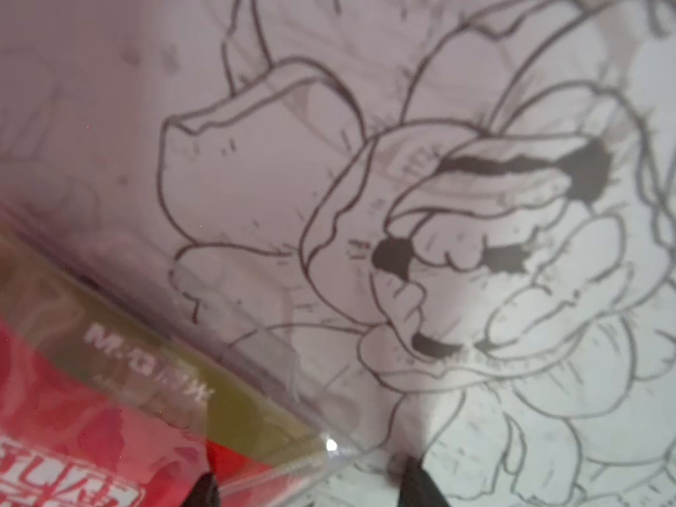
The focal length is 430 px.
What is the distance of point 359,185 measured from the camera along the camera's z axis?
6.5 centimetres

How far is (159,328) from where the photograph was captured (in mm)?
80

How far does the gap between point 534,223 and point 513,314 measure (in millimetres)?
16

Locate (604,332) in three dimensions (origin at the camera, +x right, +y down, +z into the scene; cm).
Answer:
(4.4, 1.2, 7.5)

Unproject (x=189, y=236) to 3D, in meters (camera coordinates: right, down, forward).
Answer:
(-0.025, -0.003, 0.071)

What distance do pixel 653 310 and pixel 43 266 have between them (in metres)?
0.102

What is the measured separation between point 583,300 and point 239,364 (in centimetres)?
6.1

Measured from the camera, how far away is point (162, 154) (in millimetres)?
64

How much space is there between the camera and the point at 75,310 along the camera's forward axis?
0.075m

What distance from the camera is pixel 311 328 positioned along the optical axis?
0.258 feet

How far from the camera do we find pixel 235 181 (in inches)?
2.59

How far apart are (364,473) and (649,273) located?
0.067 m

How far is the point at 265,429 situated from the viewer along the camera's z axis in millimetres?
89

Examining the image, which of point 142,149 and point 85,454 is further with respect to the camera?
point 85,454

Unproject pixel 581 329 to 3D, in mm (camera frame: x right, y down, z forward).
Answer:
(40, 12, 75)

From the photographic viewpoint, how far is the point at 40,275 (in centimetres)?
7.3

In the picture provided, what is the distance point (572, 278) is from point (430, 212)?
2.5cm

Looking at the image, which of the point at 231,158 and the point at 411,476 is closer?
the point at 231,158

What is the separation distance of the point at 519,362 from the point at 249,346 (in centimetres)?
4.9

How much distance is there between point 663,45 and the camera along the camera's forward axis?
54mm
